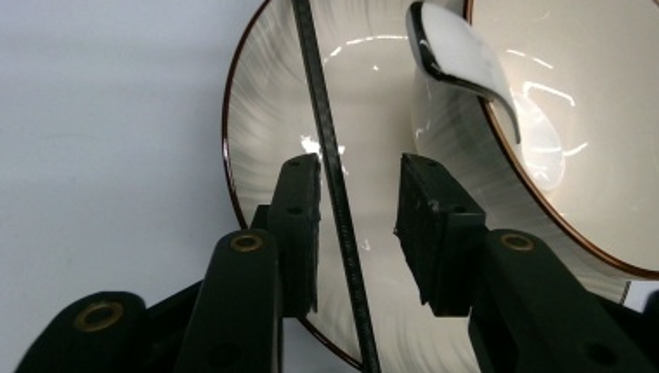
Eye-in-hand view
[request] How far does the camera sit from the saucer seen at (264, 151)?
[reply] 137 millimetres
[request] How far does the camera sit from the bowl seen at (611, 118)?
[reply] 148 millimetres
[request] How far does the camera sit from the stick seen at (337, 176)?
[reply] 107 millimetres
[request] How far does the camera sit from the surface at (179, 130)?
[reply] 144 millimetres
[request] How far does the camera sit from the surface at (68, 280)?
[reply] 120 millimetres
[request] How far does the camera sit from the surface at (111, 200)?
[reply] 130 millimetres
